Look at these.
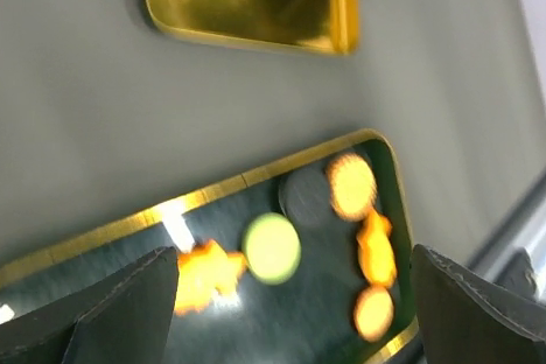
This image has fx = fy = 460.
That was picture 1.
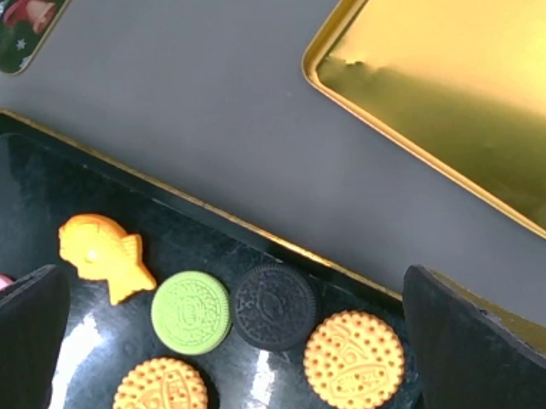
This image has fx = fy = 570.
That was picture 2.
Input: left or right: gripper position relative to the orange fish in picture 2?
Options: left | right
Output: right
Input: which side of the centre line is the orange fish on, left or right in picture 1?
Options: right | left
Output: right
